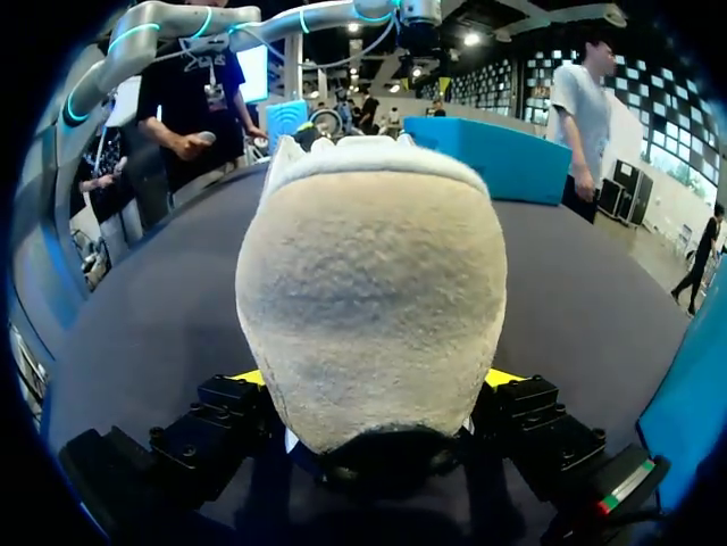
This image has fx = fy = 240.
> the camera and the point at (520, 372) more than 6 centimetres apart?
yes
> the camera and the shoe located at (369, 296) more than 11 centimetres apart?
no
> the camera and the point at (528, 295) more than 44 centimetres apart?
no
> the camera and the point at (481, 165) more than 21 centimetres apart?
yes
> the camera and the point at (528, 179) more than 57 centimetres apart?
no
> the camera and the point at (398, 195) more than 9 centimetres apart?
no
